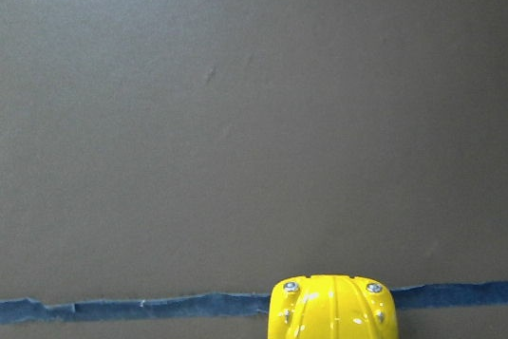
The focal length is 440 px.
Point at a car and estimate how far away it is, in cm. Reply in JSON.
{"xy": [326, 318], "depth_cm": 14.2}
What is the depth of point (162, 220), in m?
0.190
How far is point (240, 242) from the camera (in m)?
0.190
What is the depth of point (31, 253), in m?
0.180
